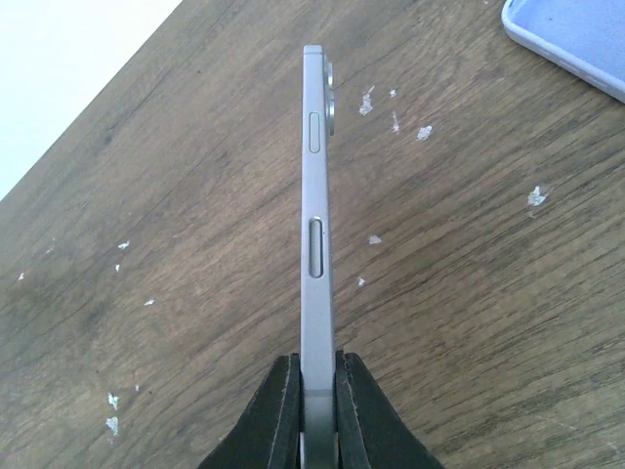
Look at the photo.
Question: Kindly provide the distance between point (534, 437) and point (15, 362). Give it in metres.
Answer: approximately 0.439m

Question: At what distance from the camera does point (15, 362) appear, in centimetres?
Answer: approximately 36.7cm

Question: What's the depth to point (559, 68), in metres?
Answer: approximately 0.177m

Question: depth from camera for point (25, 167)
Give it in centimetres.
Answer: approximately 49.6cm

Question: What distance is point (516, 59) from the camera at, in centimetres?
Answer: approximately 19.0cm

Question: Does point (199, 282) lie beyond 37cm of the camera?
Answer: no

